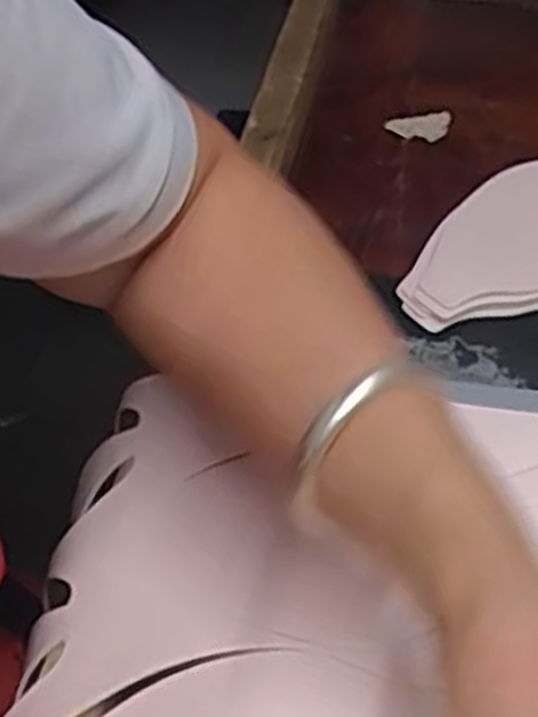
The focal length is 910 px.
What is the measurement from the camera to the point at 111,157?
29.3 centimetres

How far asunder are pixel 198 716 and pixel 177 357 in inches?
5.98

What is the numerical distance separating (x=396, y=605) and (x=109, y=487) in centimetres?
15.6

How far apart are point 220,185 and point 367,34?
38.3 cm

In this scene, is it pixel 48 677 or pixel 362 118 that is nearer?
pixel 48 677

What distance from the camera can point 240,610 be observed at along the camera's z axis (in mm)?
403

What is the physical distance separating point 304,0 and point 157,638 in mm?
469

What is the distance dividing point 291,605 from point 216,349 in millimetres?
134

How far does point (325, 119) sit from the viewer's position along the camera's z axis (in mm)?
630

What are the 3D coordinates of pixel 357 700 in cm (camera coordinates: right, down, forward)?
(3.7, 14.2, 37.7)

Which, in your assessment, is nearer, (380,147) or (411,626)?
(411,626)

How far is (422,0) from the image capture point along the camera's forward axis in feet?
2.40

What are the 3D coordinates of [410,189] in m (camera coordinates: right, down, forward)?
(0.091, -0.109, 0.577)

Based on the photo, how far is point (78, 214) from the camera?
0.952 ft

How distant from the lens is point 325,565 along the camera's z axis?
1.323ft

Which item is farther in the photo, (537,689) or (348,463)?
(348,463)

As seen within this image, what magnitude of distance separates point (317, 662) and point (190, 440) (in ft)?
0.41

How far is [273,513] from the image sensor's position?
0.42 meters

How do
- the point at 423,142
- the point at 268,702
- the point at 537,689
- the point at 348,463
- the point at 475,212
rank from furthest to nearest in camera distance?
the point at 423,142, the point at 475,212, the point at 268,702, the point at 348,463, the point at 537,689

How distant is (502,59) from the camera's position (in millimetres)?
663

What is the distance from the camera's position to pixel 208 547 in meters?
0.42

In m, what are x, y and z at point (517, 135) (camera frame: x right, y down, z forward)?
(0.165, -0.148, 0.591)

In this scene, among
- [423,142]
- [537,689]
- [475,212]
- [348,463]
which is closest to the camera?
[537,689]
